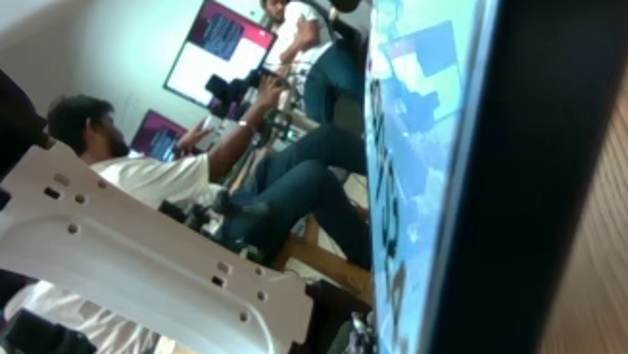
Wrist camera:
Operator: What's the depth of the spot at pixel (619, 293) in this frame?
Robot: about 38.8 centimeters
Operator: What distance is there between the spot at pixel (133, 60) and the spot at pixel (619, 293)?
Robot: about 415.2 centimeters
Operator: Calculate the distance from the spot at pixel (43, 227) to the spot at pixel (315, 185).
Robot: about 175.7 centimeters
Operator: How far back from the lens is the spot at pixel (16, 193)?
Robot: about 36.8 centimeters
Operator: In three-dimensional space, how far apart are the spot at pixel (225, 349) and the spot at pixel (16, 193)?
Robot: about 15.5 centimeters
